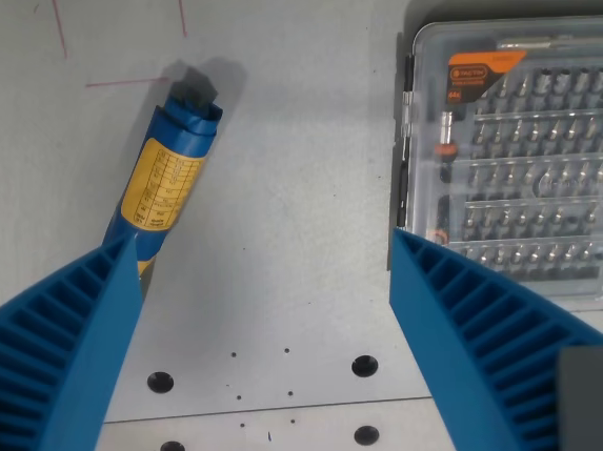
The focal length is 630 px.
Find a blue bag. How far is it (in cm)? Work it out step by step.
Position in the image: (166, 176)
Edge pixels: (133, 170), (188, 193)
Size in pixels = sqrt((188 - 133)^2 + (193 - 170)^2) = 60 px
Real size: about 3.2 cm
Distance = focal length * real size / size in pixels = 630 * 3.2 / 60 = 33.6 cm
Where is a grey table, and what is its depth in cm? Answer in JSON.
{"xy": [287, 170], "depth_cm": 37.5}
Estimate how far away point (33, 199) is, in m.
0.380
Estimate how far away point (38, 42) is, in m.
0.341
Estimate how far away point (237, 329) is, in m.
0.425
